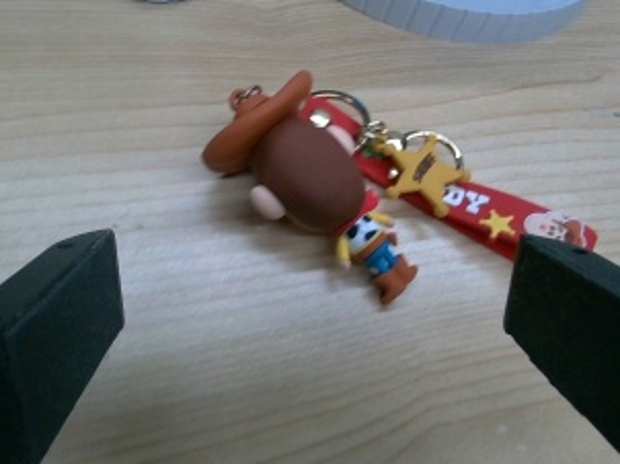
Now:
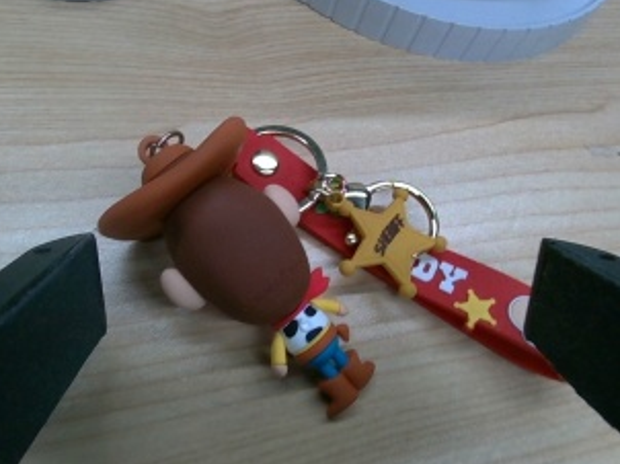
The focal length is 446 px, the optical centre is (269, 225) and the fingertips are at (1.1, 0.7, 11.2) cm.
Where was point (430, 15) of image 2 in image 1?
[447, 4]
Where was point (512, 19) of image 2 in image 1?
[516, 7]
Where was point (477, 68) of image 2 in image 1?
[488, 49]
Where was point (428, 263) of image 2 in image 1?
[456, 192]
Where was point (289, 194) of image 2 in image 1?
[345, 132]
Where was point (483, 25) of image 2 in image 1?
[492, 11]
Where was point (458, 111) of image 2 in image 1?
[475, 82]
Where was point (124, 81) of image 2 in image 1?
[200, 62]
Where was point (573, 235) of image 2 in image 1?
[578, 177]
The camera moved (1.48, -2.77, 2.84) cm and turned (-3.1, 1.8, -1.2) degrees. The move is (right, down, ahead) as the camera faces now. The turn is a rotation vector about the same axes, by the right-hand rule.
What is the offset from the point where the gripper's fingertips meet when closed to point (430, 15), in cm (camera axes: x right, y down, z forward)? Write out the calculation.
Match in image 1: (447, 4)
Lens distortion: small
Without the rotation = (447, 4) rotated by (3.1, -1.8, 1.2) degrees = (441, -20)
Shift in y = -20 - 15 = -35 px
Pixels from centre = -20 - 225 = -245 px
Depth = (focal length * move down - pixels from centre * move ahead) / shift = (446 * (-2.77) - (-245) * 2.84) / (-35) = (-1235.42 - (-695.8)) / (-35) = -539.62 / (-35) = 15.4 cm
Right of the camera = (x - centre x) * depth / focal length = (430 - 269) * 15.4 / 446 = 5.6 cm
Down from the camera = (y - centre y) * depth / focal length = (15 - 225) * 15.4 / 446 = -7.3 cm
Offset = (right, down, depth) - fingertips = (5.6, -7.3, 15.4) - (1.1, 0.7, 11.2) = (4.5, -8.0, 4.2) cm
Between the fingers? no
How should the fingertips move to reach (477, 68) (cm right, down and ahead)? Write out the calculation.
Match in image 1: (488, 49)
Lens distortion: small
Without the rotation = (488, 49) rotated by (3.1, -1.8, 1.2) degrees = (480, 28)
Shift in y = 28 - 68 = -40 px
Pixels from centre = 28 - 225 = -197 px
Depth = (focal length * move down - pixels from centre * move ahead) / shift = (446 * (-2.77) - (-197) * 2.84) / (-40) = (-1235.42 - (-559.48)) / (-40) = -675.94 / (-40) = 16.9 cm
Right of the camera = (x - centre x) * depth / focal length = (477 - 269) * 16.9 / 446 = 7.9 cm
Down from the camera = (y - centre y) * depth / focal length = (68 - 225) * 16.9 / 446 = -5.9 cm
Offset = (right, down, depth) - fingertips = (7.9, -5.9, 16.9) - (1.1, 0.7, 11.2) = (6.8, -6.6, 5.7) cm
Between the fingers? no
